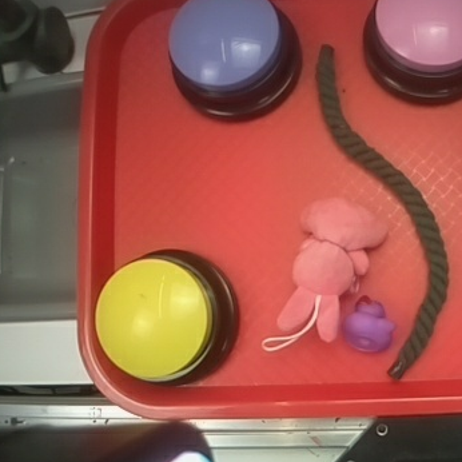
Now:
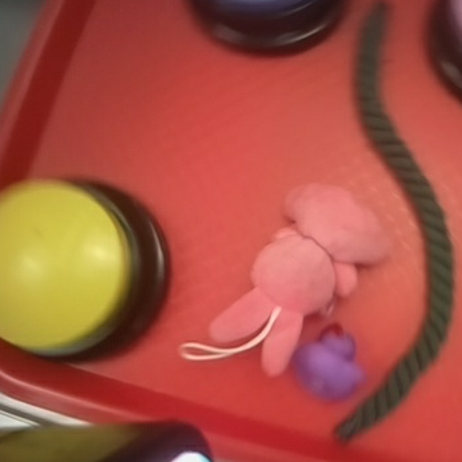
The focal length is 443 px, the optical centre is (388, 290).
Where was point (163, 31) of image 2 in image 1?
[173, 125]
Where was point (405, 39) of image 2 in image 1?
[350, 68]
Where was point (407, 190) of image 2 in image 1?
[388, 182]
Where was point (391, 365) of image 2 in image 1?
[416, 315]
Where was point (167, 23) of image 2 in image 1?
[174, 118]
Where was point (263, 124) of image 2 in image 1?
[268, 170]
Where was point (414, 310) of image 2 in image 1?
[420, 270]
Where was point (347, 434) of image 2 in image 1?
[399, 375]
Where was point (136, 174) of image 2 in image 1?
[190, 235]
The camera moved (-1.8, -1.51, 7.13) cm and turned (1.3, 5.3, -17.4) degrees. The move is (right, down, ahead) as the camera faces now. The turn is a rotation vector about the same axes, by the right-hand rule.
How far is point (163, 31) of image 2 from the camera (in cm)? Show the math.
Same point in image 1: (173, 125)
Lens distortion: too large to triangulate
Depth ≈ 24.0 cm
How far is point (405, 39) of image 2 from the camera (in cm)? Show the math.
Same point in image 1: (350, 68)
Lens distortion: too large to triangulate
Depth ≈ 25.5 cm
